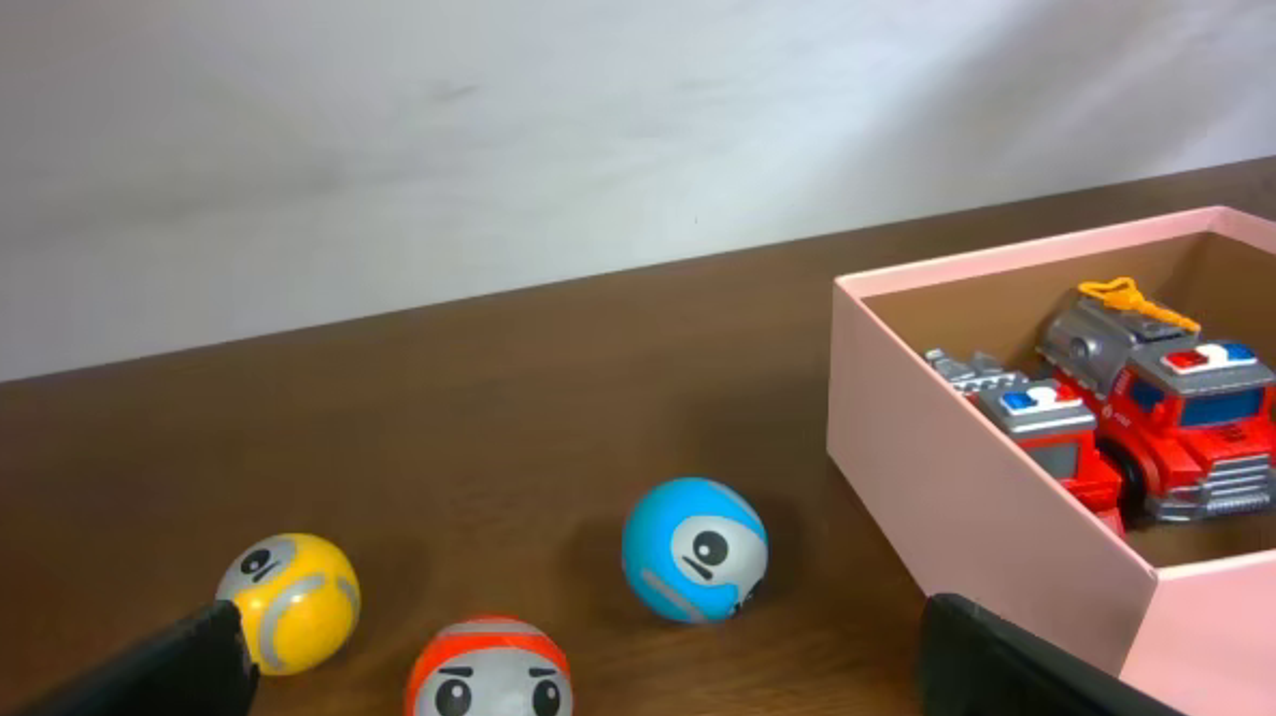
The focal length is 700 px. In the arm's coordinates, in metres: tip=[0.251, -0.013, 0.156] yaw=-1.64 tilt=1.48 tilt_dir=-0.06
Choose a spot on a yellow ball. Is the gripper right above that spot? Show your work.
Yellow ball: pixel (289, 583)
Spot straight below the gripper: below the picture
Offset right in the picture ≈ -0.136 m
Offset up in the picture ≈ 0.131 m
Picture right, in the arm's axes = (cos(yaw), sin(yaw)) = (cos(-1.64), sin(-1.64)) = (-0.069, -0.998)
Picture up, in the arm's axes = (-sin(yaw), cos(yaw)) = (0.998, -0.069)
Move = offset right × picture right + offset up × picture up = -0.136 × (-0.069, -0.998) + 0.131 × (0.998, -0.069) = (0.140, 0.127) m
Goal = tip + move = (0.251, -0.013) + (0.140, 0.127) = (0.391, 0.114) m
Length of the move = √(0.140² + 0.127²) = 0.189 m
Lined up (within 0.02 m)? 0.189 ≥ 0.02, so no
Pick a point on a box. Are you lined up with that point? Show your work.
Box: pixel (1154, 600)
Spot straight below the gripper: below the picture
Offset right in the picture ≈ 0.129 m
Offset up in the picture ≈ 0.053 m
Picture right, in the arm's axes = (cos(yaw), sin(yaw)) = (cos(-1.64), sin(-1.64)) = (-0.069, -0.998)
Picture up, in the arm's axes = (-sin(yaw), cos(yaw)) = (0.998, -0.069)
Move = offset right × picture right + offset up × picture up = 0.129 × (-0.069, -0.998) + 0.053 × (0.998, -0.069) = (0.044, -0.132) m
Goal = tip + move = (0.251, -0.013) + (0.044, -0.132) = (0.295, -0.145) m
Length of the move = √(0.044² + (-0.132)²) = 0.139 m
Lined up (within 0.02 m)? 0.139 ≥ 0.02, so no
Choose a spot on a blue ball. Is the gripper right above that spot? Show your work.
Blue ball: pixel (696, 547)
Spot straight below the gripper: below the picture
Offset right in the picture ≈ 0.024 m
Offset up in the picture ≈ 0.129 m
Picture right, in the arm's axes = (cos(yaw), sin(yaw)) = (cos(-1.64), sin(-1.64)) = (-0.069, -0.998)
Picture up, in the arm's axes = (-sin(yaw), cos(yaw)) = (0.998, -0.069)
Move = offset right × picture right + offset up × picture up = 0.024 × (-0.069, -0.998) + 0.129 × (0.998, -0.069) = (0.127, -0.033) m
Goal = tip + move = (0.251, -0.013) + (0.127, -0.033) = (0.378, -0.046) m
Length of the move = √(0.127² + (-0.033)²) = 0.131 m
Lined up (within 0.02 m)? 0.131 ≥ 0.02, so no
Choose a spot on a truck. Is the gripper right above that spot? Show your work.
Truck: pixel (1178, 390)
Spot straight below the gripper: below the picture
Offset right in the picture ≈ 0.219 m
Offset up in the picture ≈ 0.168 m
Picture right, in the arm's axes = (cos(yaw), sin(yaw)) = (cos(-1.64), sin(-1.64)) = (-0.069, -0.998)
Picture up, in the arm's axes = (-sin(yaw), cos(yaw)) = (0.998, -0.069)
Move = offset right × picture right + offset up × picture up = 0.219 × (-0.069, -0.998) + 0.168 × (0.998, -0.069) = (0.153, -0.230) m
Goal = tip + move = (0.251, -0.013) + (0.153, -0.230) = (0.404, -0.243) m
Length of the move = √(0.153² + (-0.230)²) = 0.276 m
Lined up (within 0.02 m)? 0.276 ≥ 0.02, so no
